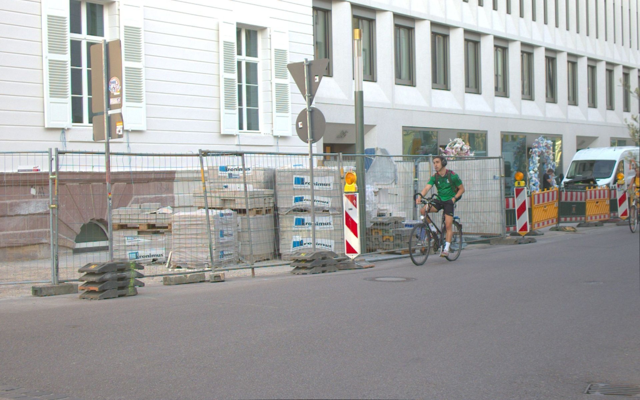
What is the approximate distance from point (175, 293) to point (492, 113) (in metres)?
27.4

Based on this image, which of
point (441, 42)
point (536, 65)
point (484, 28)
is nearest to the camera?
point (441, 42)

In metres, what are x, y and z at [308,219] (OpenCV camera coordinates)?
(-0.17, 0.44, 21.33)

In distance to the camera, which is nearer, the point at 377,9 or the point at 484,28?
the point at 377,9

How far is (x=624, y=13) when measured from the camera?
177 ft

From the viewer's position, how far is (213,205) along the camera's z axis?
21.3 meters

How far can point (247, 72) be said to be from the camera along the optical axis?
27.5 meters

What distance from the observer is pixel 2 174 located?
2117cm

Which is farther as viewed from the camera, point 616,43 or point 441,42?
point 616,43

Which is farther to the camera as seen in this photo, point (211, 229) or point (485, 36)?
point (485, 36)

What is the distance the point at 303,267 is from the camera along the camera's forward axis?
19702mm

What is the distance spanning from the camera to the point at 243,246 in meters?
20.5

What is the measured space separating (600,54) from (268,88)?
26218 millimetres

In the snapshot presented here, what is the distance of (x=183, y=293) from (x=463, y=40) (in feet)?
85.7

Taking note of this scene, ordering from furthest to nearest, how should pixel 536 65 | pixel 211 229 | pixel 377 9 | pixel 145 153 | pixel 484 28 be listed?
pixel 536 65 → pixel 484 28 → pixel 377 9 → pixel 145 153 → pixel 211 229

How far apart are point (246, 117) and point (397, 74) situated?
887cm

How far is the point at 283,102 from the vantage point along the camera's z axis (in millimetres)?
28940

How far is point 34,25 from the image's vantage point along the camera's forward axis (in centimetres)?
2193

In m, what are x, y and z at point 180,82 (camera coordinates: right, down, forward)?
(-3.08, -2.51, 25.51)

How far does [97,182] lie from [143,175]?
1.31 meters

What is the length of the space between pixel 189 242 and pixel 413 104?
17259 mm

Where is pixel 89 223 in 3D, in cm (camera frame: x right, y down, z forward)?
(-462, 55, 2308)

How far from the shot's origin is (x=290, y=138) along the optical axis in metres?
29.2
